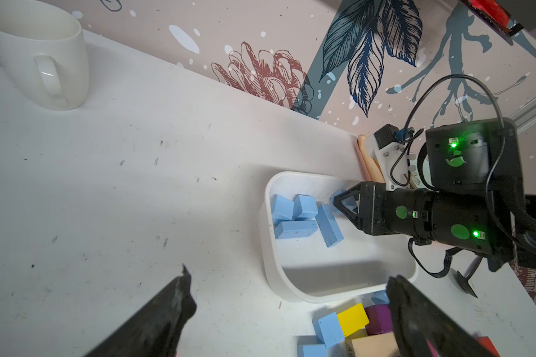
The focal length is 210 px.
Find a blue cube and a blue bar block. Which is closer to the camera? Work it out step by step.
Blue cube: at (281, 206), depth ~ 31.4 cm
Blue bar block: at (324, 218), depth ~ 34.7 cm
Compare the depths: 31.4 < 34.7
Answer: blue cube
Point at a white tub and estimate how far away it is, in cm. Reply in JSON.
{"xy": [314, 273], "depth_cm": 30.6}
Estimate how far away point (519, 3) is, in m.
0.29
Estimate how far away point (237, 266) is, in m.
0.27
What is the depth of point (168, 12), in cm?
41.1
